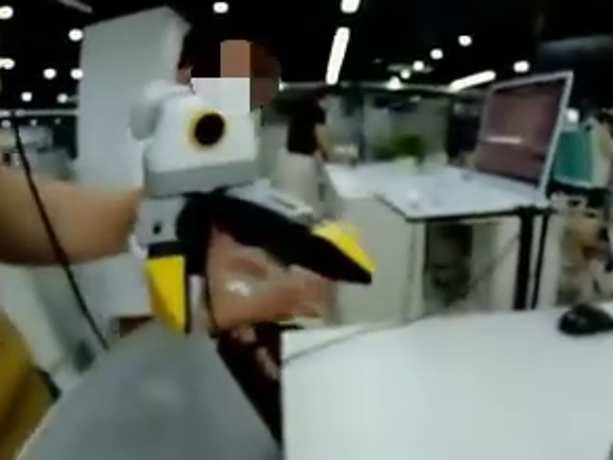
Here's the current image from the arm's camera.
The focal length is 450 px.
Along the camera's viewing axis, the spot at (x=475, y=213) is 27 inches out.
The spot at (x=265, y=246) appears at a camera distance of 11 inches.
Going straight from the spot at (x=416, y=404) to the spot at (x=265, y=246) covers 11 inches.
Measured from the camera, the spot at (x=456, y=410) is 17 inches away.
Judging by eye, the spot at (x=498, y=227) is 93 inches from the camera.
The real-world distance between the spot at (x=475, y=213) and the spot at (x=456, y=410) is approximately 15 inches.
From the spot at (x=437, y=412) to the spot at (x=198, y=446) it is 10 inches.
